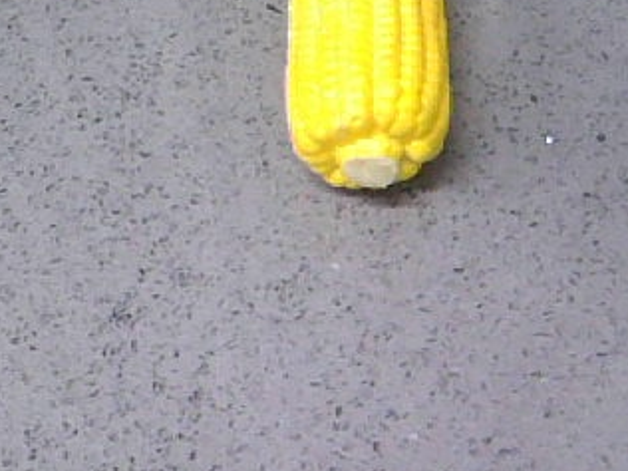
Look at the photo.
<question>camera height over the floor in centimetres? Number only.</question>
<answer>26.3</answer>
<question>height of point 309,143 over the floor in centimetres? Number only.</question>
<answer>2.7</answer>
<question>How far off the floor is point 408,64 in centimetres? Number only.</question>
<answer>4.2</answer>
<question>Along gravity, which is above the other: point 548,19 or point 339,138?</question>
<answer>point 339,138</answer>
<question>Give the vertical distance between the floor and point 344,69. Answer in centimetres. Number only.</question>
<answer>4.2</answer>
